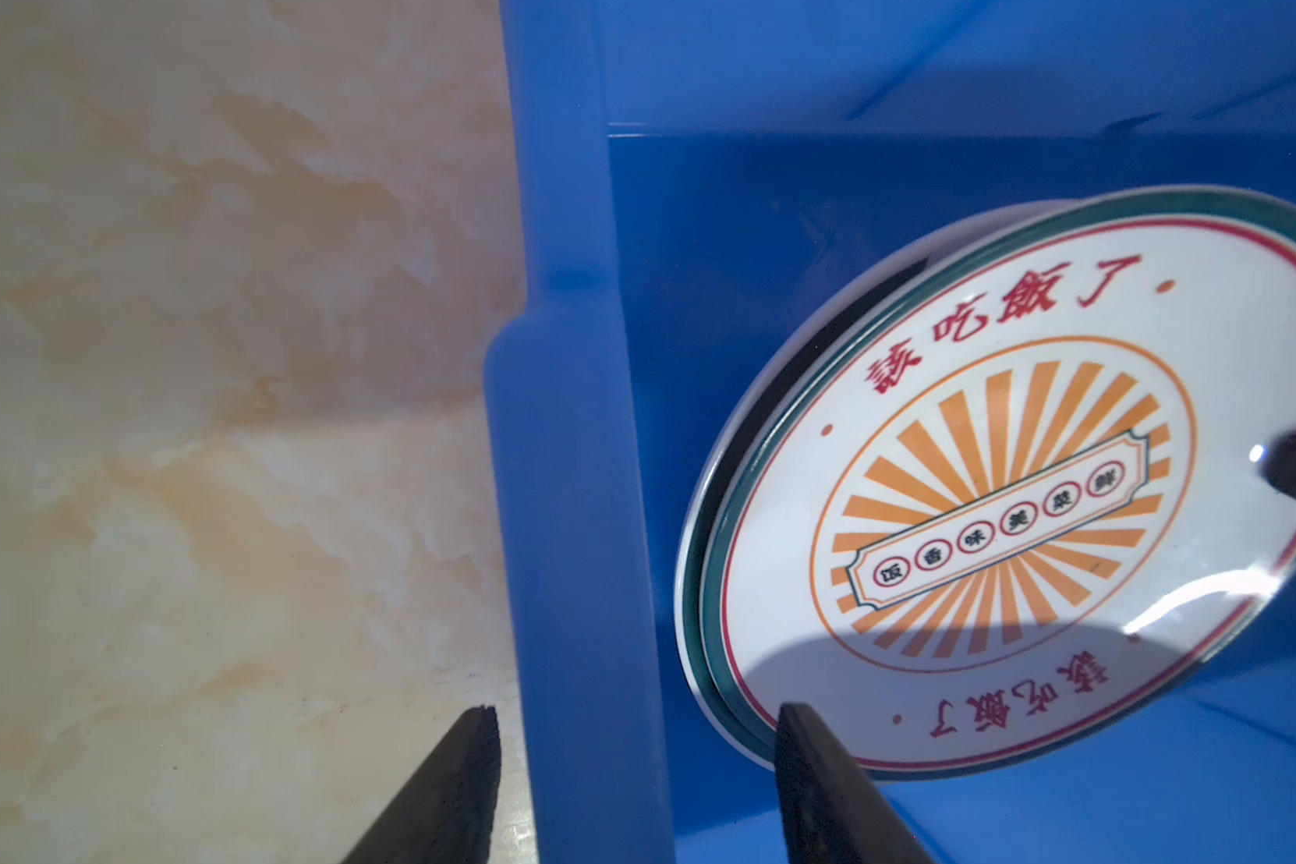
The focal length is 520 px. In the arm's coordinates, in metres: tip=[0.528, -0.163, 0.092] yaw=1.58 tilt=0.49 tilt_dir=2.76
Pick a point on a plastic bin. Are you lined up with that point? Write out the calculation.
Plastic bin: at (1163, 823)
Spot straight below the gripper: (625, 749)
Offset right in the image ≈ 0.196 m
Offset up in the image ≈ -0.071 m
Image right, in the arm's axes = (cos(yaw), sin(yaw)) = (cos(1.58), sin(1.58)) = (-0.009, 1.000)
Image up, in the arm's axes = (-sin(yaw), cos(yaw)) = (-1.000, -0.009)
Move = offset right * image right + offset up * image up = 0.196 * (-0.009, 1.000) + (-0.071) * (-1.000, -0.009) = (0.069, 0.197) m
Target = tip + move = (0.528, -0.163) + (0.069, 0.197) = (0.597, 0.034) m
Distance to move = sqrt(0.069^2 + 0.197^2) = 0.209 m
Lined up (within 0.02 m)? 0.209 >= 0.02, so no
